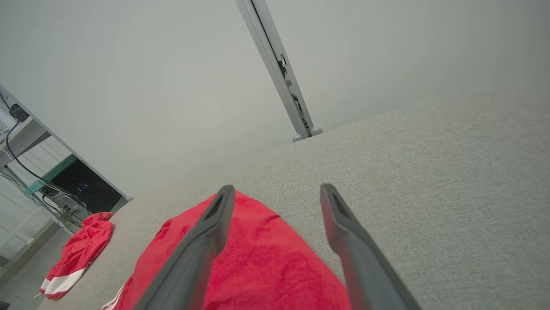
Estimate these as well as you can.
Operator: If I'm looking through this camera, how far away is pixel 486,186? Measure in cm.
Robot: Around 21.6cm.
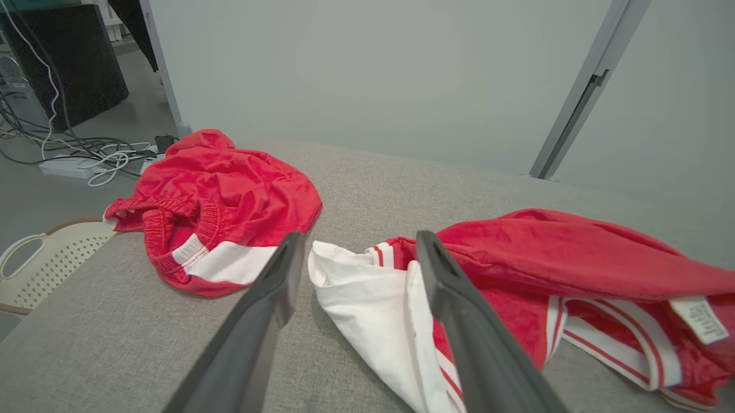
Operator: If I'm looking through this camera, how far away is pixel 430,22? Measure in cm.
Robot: Around 56.4cm.
